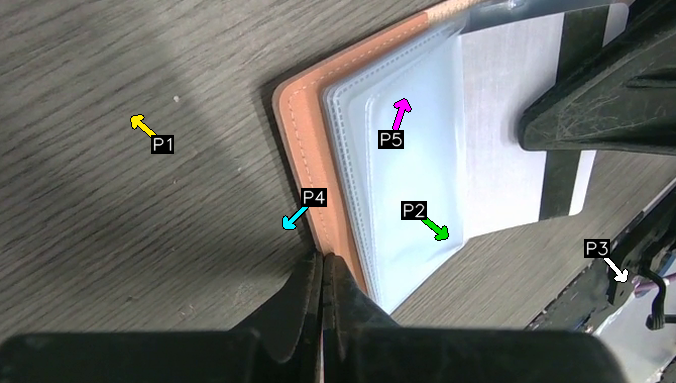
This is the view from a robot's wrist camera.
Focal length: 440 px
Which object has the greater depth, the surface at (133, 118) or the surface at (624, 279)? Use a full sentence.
Depth comparison of the surface at (133, 118) and the surface at (624, 279): the farther is the surface at (624, 279).

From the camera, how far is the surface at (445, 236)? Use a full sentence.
By my estimate, the surface at (445, 236) is 17.6 centimetres from the camera.

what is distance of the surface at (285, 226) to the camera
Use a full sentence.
The surface at (285, 226) is at a depth of 13.7 centimetres.

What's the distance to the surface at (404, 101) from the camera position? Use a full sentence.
The camera is separated from the surface at (404, 101) by 13.5 centimetres.

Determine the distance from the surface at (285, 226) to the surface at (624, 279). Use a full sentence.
The distance of the surface at (285, 226) from the surface at (624, 279) is about 34.1 centimetres.

